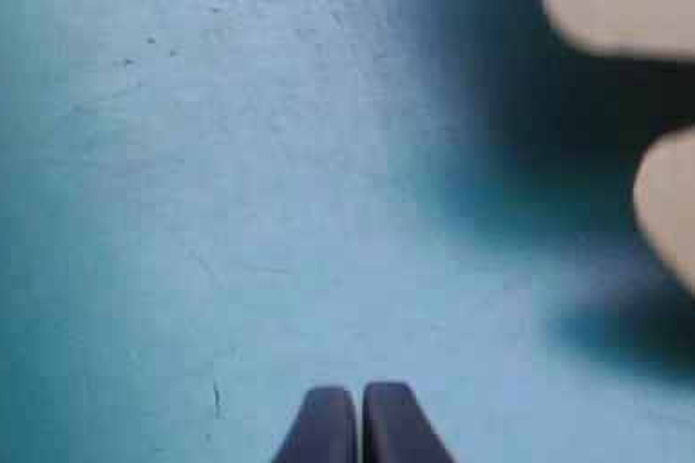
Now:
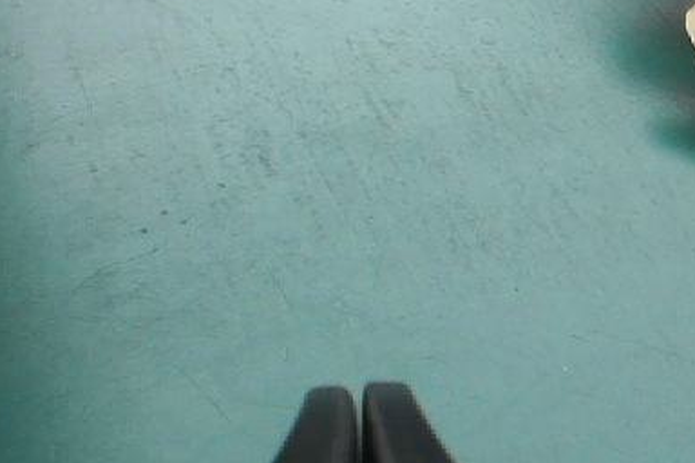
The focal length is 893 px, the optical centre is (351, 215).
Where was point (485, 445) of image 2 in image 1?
[491, 320]
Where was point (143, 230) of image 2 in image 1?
[127, 61]
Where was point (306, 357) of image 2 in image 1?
[305, 216]
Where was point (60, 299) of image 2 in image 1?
[36, 139]
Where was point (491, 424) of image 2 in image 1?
[499, 297]
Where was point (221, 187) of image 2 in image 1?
[215, 13]
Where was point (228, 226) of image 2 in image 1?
[222, 61]
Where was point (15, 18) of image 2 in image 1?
out of view
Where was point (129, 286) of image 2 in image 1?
[111, 127]
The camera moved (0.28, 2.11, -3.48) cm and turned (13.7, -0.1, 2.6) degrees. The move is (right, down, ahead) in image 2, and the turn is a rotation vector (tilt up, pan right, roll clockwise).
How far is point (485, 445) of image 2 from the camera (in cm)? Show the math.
In image 1: (491, 320)
Lens distortion: small
With the camera's turn undone = (491, 320) rotated by (-13.7, 0.1, -2.6) degrees = (511, 540)
Disparity in y = 540 - 445 = 95 px
Pixels from centre = 540 - 215 = 325 px
Depth = (focal length × move down - pixels from centre × move ahead) / disparity = (893 × 2.11 - 325 × (-3.48)) / 95 = (1884.23 - (-1131)) / 95 = 3015.23 / 95 = 31.7 cm
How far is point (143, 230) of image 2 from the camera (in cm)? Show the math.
In image 1: (127, 61)
Lens distortion: small
With the camera's turn undone = (127, 61) rotated by (-13.7, 0.1, -2.6) degrees = (129, 286)
Disparity in y = 286 - 230 = 56 px
Pixels from centre = 286 - 215 = 71 px
Depth = (focal length × move down - pixels from centre × move ahead) / disparity = (893 × 2.11 - 71 × (-3.48)) / 56 = (1884.23 - (-247.08)) / 56 = 2131.31 / 56 = 38.1 cm
